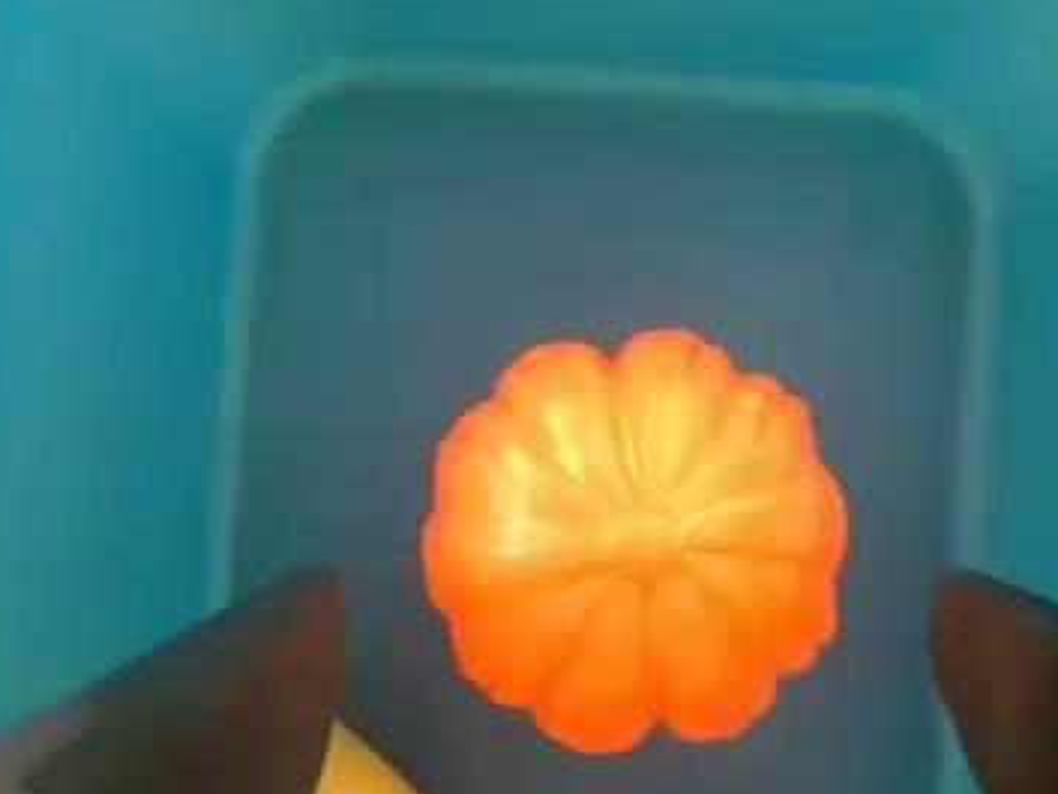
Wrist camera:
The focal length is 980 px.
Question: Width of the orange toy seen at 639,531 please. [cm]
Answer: 4.9 centimeters.

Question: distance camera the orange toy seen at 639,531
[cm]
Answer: 11.1 centimeters.

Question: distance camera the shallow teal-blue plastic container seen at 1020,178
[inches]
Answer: 5.3 inches.

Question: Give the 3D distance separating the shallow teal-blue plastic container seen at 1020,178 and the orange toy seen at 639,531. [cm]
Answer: 7.6 centimeters.

